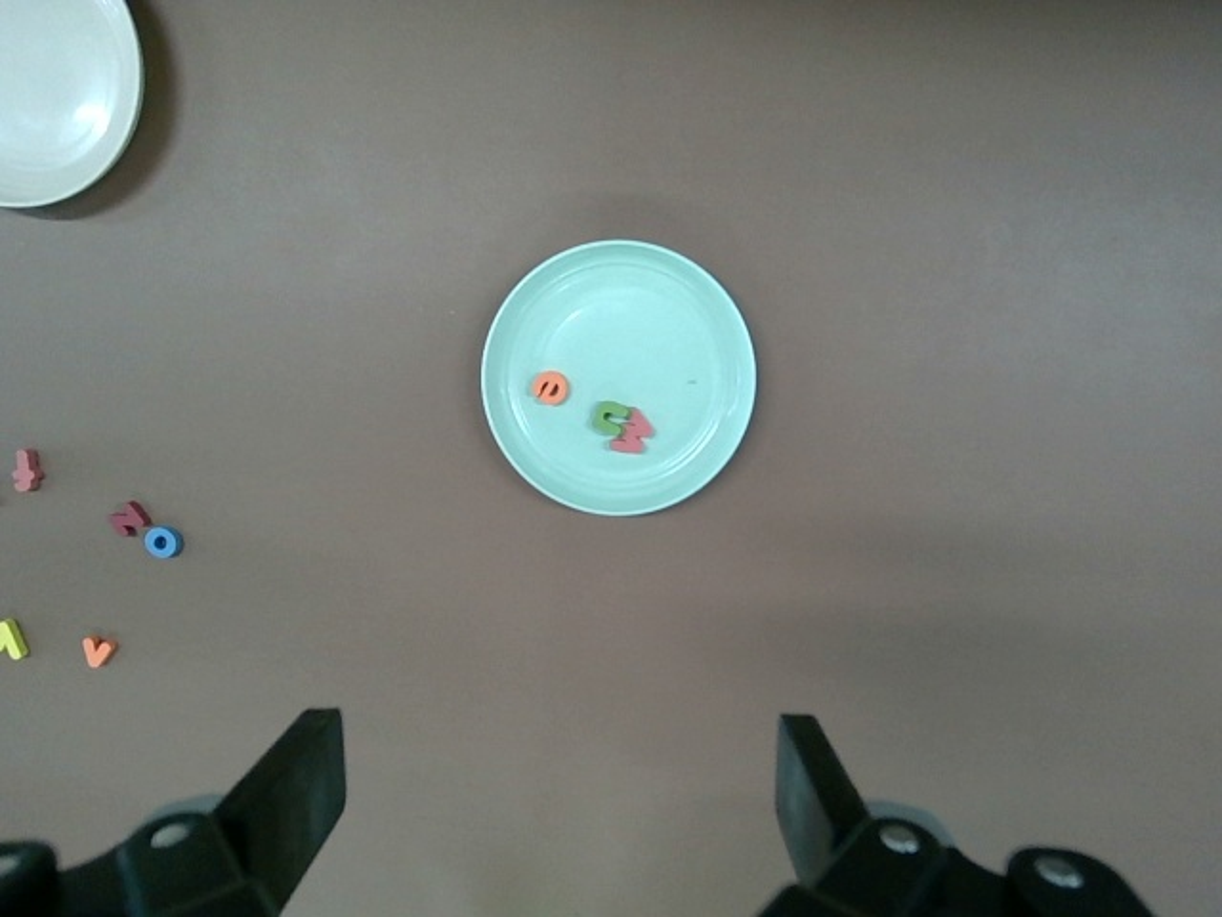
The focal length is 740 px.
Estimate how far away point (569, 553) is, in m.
0.585
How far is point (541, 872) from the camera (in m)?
0.637
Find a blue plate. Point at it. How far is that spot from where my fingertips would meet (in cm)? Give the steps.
Where the fingertips would meet: at (567, 730), depth ~ 16.4 cm
Blue plate: at (642, 333), depth ~ 54.8 cm
Ahead = object depth - fingertip depth = 54.8 - 16.4 = 38.4 cm
Right of the fingertips ~ 3.1 cm
Down from the fingertips ~ -15.5 cm
Distance = sqrt(ahead**2 + right**2 + down**2) = sqrt(38.4**2 + 3.1**2 + (-15.5)**2) = 41.5 cm
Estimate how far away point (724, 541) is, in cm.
57.9
